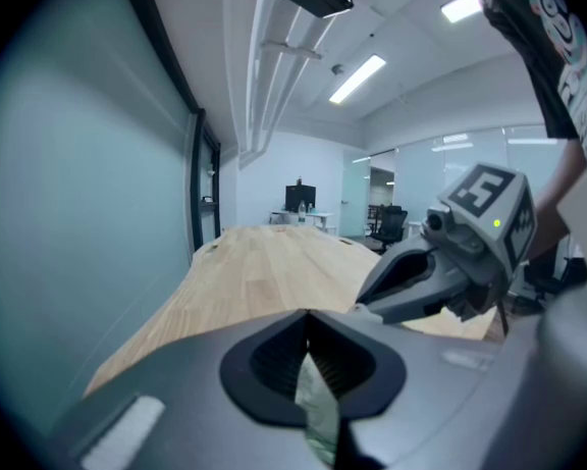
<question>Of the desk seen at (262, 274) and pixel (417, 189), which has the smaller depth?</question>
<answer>desk seen at (262, 274)</answer>
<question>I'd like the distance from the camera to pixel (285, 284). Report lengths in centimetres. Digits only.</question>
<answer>37.9</answer>
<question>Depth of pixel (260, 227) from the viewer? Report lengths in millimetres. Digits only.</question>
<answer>1255</answer>
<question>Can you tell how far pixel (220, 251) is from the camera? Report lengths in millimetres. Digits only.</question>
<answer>625</answer>
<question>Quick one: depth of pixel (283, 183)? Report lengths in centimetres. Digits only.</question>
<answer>335.7</answer>
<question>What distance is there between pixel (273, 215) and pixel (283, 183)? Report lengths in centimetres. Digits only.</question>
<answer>82.5</answer>
